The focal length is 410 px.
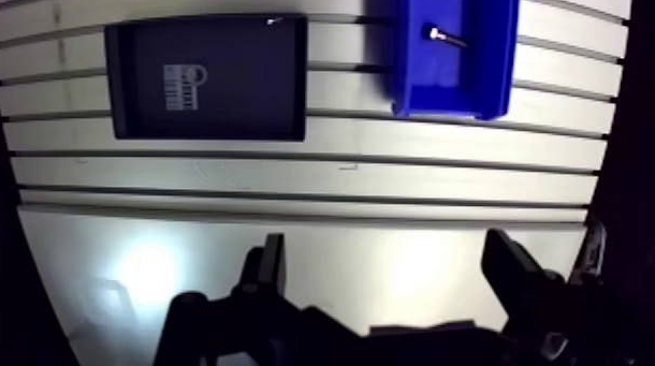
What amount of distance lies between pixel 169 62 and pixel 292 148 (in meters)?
0.16

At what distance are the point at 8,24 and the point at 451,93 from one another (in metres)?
0.53

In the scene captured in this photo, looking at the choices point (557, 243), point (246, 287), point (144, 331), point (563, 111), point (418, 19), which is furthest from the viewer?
point (144, 331)

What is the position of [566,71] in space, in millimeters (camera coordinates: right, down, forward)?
(275, -129, 404)

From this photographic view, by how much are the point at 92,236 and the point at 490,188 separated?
0.51 meters

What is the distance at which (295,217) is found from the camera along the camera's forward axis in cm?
48.1

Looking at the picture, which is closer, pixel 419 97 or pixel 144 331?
pixel 419 97

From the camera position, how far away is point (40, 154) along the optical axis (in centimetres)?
44.6

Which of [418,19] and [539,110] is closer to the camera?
[418,19]

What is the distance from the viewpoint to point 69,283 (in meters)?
0.51

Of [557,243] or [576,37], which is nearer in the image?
[576,37]

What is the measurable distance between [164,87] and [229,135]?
9.0cm

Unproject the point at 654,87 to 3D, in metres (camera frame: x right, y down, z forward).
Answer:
(1.126, -0.336, 1.060)

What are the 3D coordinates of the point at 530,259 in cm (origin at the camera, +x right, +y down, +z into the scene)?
(7.6, 2.8, 13.9)

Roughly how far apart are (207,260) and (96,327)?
10.30 inches

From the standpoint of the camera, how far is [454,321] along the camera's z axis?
1.790 feet

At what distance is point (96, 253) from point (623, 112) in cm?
162.3

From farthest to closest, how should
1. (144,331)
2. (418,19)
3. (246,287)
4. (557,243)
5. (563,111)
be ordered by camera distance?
1. (144,331)
2. (557,243)
3. (563,111)
4. (418,19)
5. (246,287)

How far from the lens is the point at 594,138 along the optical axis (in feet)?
1.45

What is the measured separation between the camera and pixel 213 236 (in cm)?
48.0

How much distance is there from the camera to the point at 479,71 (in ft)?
1.29

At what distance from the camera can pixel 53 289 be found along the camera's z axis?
52.0cm

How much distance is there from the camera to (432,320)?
543 millimetres
